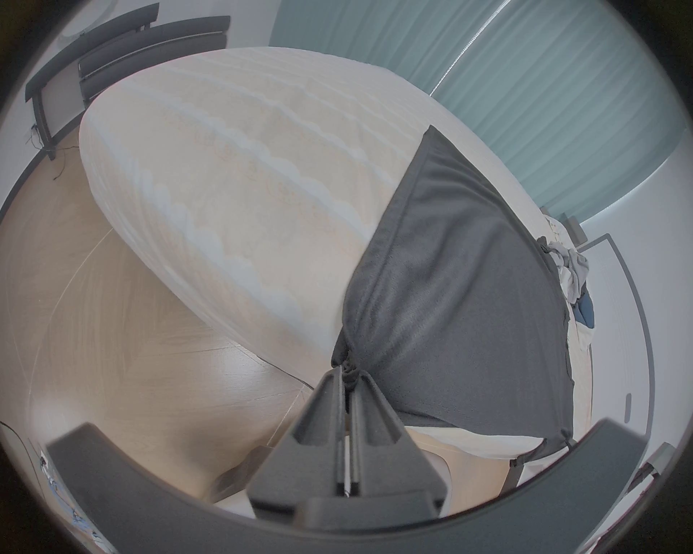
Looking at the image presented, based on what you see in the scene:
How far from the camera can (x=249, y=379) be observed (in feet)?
1.338

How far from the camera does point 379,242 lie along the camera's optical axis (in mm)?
131

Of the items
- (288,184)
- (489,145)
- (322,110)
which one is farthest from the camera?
(489,145)

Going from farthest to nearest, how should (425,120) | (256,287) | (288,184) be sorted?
(425,120) → (288,184) → (256,287)

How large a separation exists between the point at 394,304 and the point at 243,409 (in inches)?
19.51

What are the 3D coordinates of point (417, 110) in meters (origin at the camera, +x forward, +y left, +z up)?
(0.374, -0.193, 0.441)

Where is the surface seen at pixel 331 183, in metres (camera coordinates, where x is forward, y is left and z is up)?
(0.133, 0.011, 0.071)

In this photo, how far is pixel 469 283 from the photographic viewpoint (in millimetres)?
156

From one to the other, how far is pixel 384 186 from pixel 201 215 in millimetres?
147

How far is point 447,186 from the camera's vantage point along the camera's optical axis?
206 millimetres

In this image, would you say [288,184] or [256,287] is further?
[288,184]

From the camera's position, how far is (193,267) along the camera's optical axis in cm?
10.2

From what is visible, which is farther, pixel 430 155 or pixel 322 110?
pixel 430 155

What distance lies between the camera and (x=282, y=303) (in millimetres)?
98

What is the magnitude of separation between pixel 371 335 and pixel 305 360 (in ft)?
0.160

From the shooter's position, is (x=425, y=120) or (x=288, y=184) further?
(x=425, y=120)

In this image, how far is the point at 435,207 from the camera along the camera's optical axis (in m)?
0.179

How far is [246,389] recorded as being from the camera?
395 mm

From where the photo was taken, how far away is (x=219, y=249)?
9.3 cm

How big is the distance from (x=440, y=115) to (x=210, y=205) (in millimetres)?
805

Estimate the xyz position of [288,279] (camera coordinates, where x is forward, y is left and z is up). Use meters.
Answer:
(0.100, 0.030, -0.001)

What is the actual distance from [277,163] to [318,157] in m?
0.038
